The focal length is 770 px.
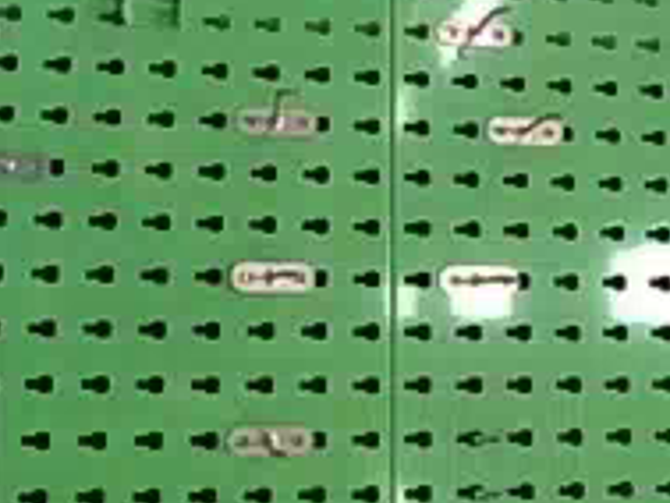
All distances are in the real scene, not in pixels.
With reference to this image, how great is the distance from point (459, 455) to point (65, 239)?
463 mm

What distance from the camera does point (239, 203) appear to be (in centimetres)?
80.0

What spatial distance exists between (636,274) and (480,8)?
343 millimetres

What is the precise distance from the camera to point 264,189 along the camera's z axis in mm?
804

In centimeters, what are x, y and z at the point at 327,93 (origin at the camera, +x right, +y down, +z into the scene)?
(-0.8, -17.1, 82.1)

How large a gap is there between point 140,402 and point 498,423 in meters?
0.371

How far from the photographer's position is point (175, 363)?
2.561ft

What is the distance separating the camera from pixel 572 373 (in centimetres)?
83.3

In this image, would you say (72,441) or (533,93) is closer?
(72,441)

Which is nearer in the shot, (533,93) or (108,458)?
(108,458)

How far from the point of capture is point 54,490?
0.758 meters

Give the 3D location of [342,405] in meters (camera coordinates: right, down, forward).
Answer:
(0.007, 0.158, 0.799)

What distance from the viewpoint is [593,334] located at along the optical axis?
2.753 ft

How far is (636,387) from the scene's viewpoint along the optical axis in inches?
33.09

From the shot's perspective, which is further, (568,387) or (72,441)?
(568,387)

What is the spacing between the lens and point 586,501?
32.43 inches

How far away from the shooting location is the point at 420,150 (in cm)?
83.0

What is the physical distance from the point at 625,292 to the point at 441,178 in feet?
0.781

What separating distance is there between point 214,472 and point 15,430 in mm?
201

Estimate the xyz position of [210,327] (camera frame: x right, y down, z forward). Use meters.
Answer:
(-0.131, 0.079, 0.808)

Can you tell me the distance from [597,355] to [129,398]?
494mm
